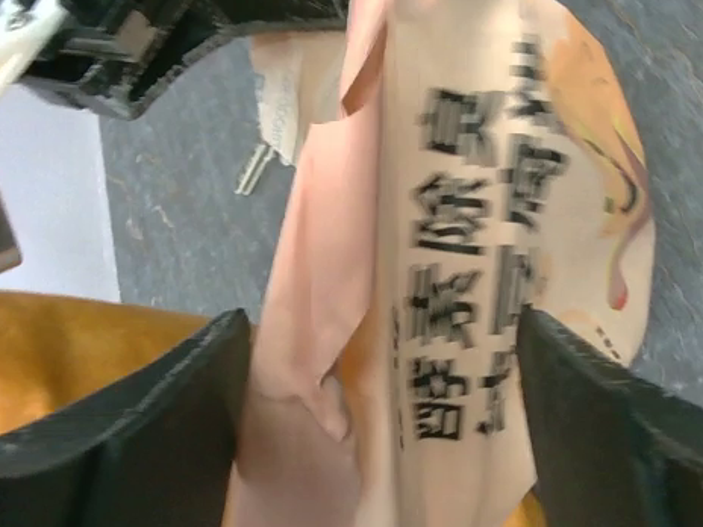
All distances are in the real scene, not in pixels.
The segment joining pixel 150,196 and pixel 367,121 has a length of 60.1 centimeters.
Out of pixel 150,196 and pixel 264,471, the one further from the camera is pixel 150,196.
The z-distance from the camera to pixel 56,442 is 7.8 centimeters.
